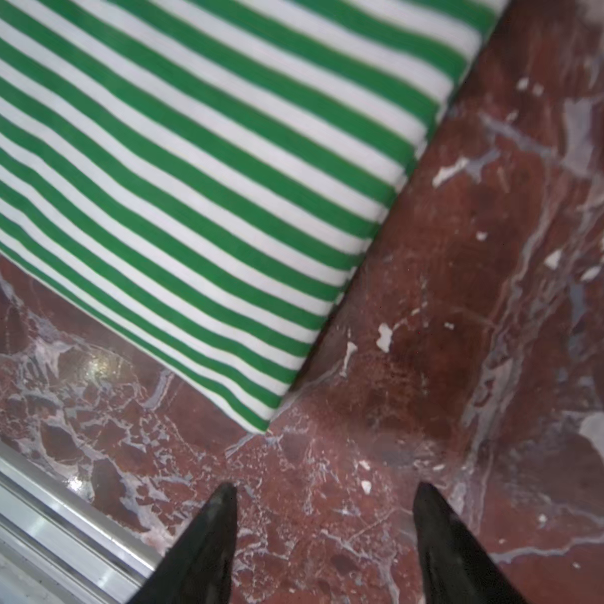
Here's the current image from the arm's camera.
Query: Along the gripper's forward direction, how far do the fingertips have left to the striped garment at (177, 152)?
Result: 38 mm
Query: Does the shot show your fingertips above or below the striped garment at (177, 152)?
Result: below
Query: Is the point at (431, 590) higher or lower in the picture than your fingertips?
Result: lower
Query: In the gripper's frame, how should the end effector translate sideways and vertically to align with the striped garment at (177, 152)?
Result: 37 mm left; 80 mm up
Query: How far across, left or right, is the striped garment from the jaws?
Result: 37 mm left
